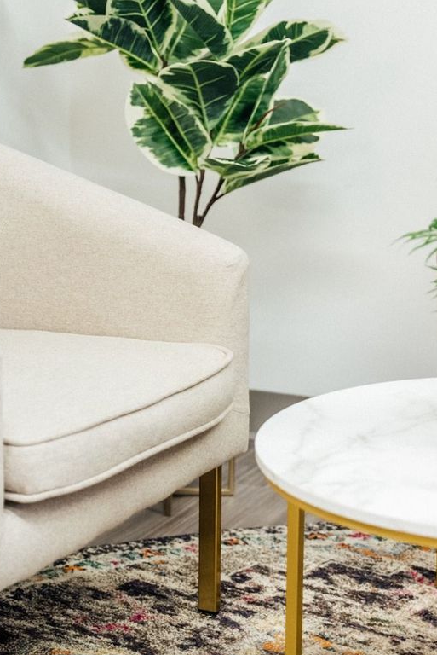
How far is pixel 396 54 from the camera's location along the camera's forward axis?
3568 mm

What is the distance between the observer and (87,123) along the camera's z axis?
13.0ft

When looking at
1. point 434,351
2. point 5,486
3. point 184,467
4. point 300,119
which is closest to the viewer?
point 5,486

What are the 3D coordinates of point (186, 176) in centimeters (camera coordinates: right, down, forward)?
(-9, -44, 389)

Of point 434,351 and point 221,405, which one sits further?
point 434,351

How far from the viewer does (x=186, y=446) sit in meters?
2.15

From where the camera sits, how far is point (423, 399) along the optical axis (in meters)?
1.94

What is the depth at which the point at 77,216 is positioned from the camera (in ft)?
7.72

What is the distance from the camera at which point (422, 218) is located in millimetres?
3614

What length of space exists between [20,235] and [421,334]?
156cm

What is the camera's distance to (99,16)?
2944mm

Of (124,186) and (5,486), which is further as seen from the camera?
(124,186)

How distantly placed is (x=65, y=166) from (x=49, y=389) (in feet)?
6.99

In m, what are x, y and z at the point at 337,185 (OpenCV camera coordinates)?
(0.33, -0.39, 3.69)

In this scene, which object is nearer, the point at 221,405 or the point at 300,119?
the point at 221,405

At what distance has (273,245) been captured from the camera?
3.80 metres

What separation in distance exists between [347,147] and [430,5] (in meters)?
0.44

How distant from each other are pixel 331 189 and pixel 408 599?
1.55m

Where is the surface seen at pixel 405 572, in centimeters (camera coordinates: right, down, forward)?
(36, 47, 257)

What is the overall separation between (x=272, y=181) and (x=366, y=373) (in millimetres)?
603

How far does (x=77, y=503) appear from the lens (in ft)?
6.12

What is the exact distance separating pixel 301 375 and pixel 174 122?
1.20 metres

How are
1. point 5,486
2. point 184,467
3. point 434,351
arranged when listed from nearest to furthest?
point 5,486
point 184,467
point 434,351
